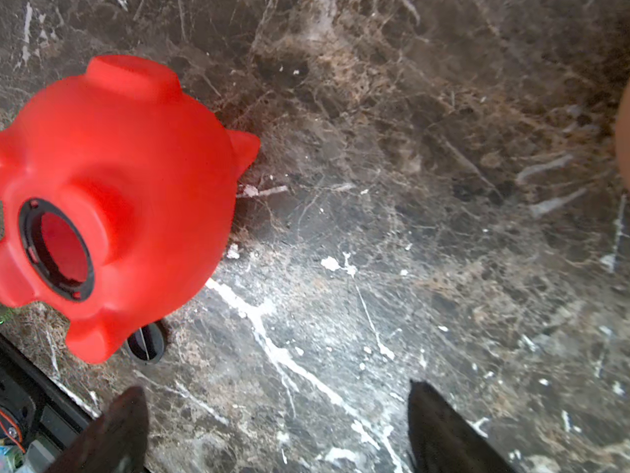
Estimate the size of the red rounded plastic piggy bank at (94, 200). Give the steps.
Actual size: about 11.8 cm
Endpoints: (12, 306), (181, 91)
Apparent size = sqrt((181 - 12)^2 + (306 - 91)^2) = 273 px
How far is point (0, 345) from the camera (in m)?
0.31
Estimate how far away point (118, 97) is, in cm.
13.1
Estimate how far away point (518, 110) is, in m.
0.16
